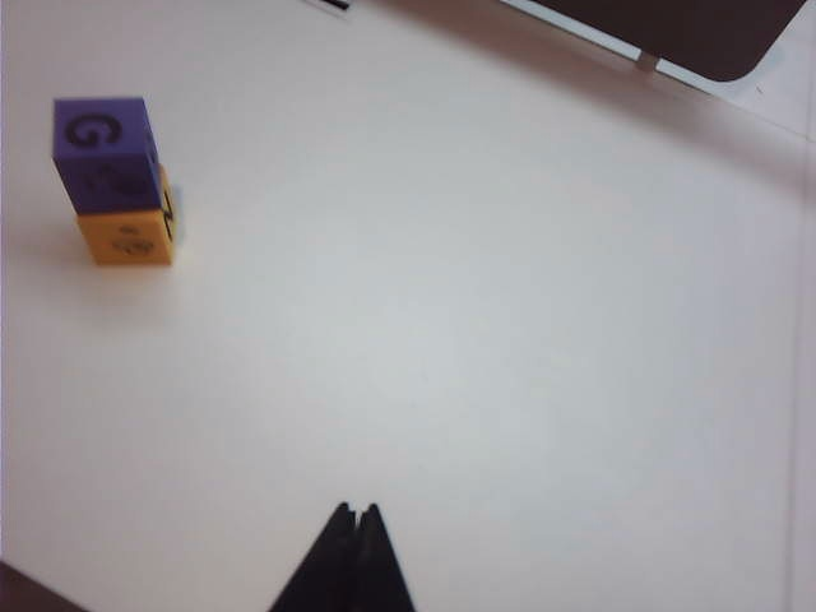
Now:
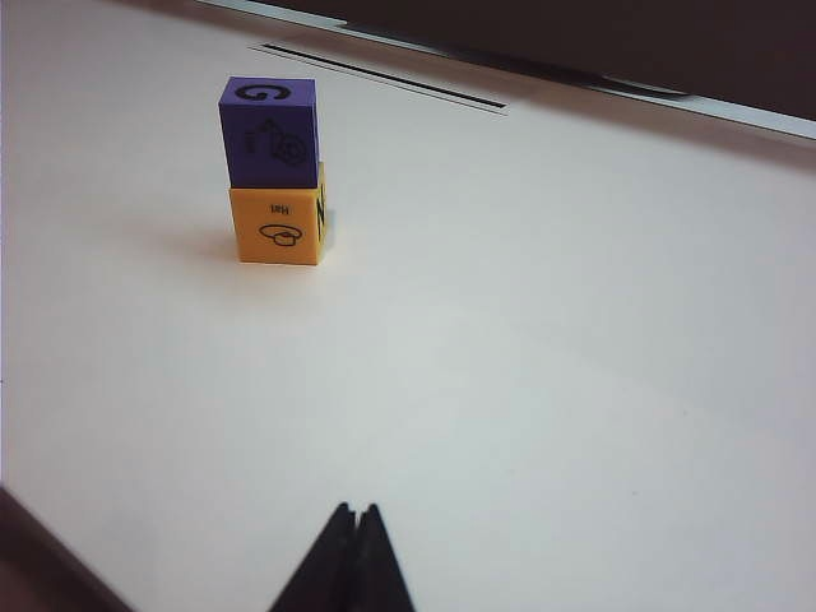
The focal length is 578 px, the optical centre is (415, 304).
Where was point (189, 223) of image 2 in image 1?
[35, 216]
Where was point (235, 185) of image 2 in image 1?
[80, 211]
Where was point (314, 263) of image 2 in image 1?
[169, 263]
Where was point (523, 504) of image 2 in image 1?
[343, 484]
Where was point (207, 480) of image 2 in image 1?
[113, 499]
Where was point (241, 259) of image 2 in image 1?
[97, 263]
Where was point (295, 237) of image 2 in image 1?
[147, 248]
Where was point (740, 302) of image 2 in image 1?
[521, 277]
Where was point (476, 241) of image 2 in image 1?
[317, 220]
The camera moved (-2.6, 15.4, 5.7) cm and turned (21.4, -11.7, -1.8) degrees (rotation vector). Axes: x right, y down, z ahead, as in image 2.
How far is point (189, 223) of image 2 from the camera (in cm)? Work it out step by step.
Same point in image 1: (35, 216)
Lens distortion: small
With the camera's turn undone = (35, 216) rotated by (-21.4, 11.7, 1.8) degrees = (183, 424)
Parallax in y = 424 − 223 = 201 px
Pixels from centre = 424 − 304 = 120 px
Depth = (focal length × move down − pixels from centre × move ahead) / parallax = (578 × 15.4 − 120 × 5.7) / 201 = (8901.2 − 684) / 201 = 8217.2 / 201 = 40.9 cm
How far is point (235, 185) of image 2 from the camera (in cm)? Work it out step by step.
Same point in image 1: (80, 211)
Lens distortion: small
With the camera's turn undone = (80, 211) rotated by (-21.4, 11.7, 1.8) degrees = (221, 421)
Parallax in y = 421 − 185 = 236 px
Pixels from centre = 421 − 304 = 117 px
Depth = (focal length × move down − pixels from centre × move ahead) / parallax = (578 × 15.4 − 117 × 5.7) / 236 = (8901.2 − 666.9) / 236 = 8234.3 / 236 = 34.9 cm
